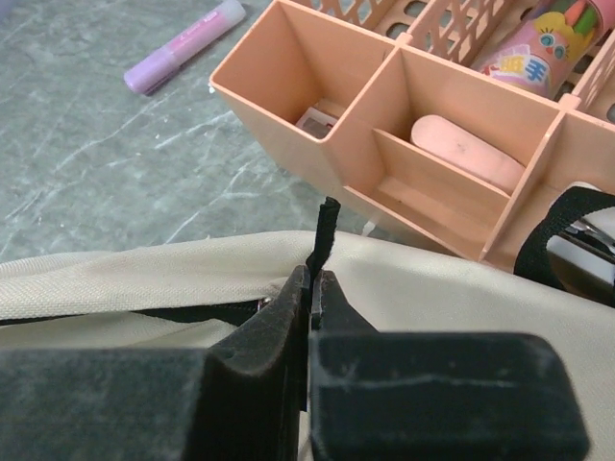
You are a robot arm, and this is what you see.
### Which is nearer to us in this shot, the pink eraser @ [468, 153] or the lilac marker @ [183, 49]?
pink eraser

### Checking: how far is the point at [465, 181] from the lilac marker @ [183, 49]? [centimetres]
27.5

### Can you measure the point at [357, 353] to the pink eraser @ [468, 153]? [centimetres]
19.6

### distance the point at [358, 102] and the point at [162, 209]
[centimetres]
18.9

